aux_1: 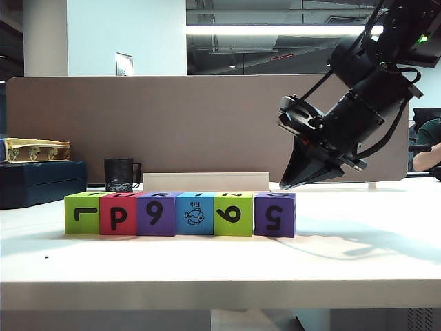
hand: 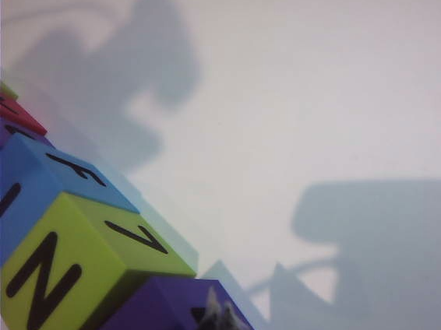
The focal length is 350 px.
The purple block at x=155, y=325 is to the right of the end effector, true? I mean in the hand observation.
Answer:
Nope.
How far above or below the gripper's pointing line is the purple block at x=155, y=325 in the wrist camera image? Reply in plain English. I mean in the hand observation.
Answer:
It's 1.9 cm down.
